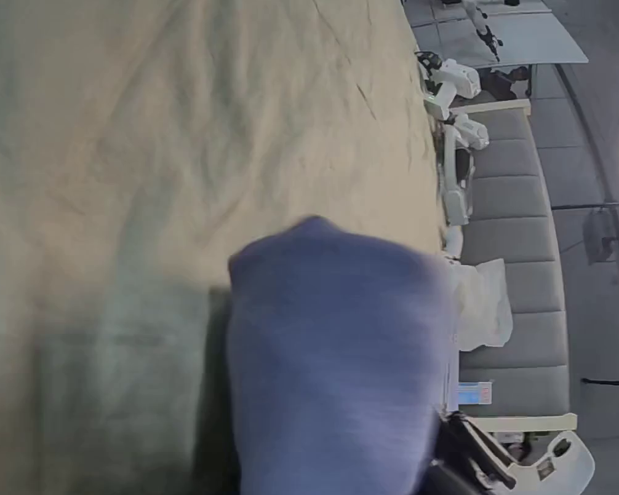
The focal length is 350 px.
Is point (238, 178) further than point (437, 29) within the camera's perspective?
No

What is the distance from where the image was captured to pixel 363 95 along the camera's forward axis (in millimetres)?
356

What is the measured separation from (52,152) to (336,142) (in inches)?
8.57

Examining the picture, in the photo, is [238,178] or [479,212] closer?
[238,178]

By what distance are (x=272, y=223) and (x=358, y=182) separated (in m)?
0.155

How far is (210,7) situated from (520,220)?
112.7 cm

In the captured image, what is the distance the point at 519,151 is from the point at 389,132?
2.985ft

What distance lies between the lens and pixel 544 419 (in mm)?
730

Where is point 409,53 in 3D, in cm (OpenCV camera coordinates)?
(26.1, -54.6, 85.4)

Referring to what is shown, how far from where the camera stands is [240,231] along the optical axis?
150 millimetres

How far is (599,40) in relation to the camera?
4712mm

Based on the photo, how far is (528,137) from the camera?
1.088 meters

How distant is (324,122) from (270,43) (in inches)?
3.06

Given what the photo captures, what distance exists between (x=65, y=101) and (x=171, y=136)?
0.141ft

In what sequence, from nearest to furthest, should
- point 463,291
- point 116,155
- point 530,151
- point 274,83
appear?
point 116,155, point 274,83, point 463,291, point 530,151

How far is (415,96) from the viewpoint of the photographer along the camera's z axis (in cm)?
78.3

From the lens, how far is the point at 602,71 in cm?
499.8

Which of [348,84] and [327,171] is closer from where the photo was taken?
[327,171]

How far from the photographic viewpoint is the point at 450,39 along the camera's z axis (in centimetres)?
274.9

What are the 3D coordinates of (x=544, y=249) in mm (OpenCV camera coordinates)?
(737, -15, 935)

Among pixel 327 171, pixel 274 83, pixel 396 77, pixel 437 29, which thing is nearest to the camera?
pixel 274 83

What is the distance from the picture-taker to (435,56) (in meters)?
0.925

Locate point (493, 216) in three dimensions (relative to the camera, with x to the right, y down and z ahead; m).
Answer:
(0.601, -0.118, 1.042)
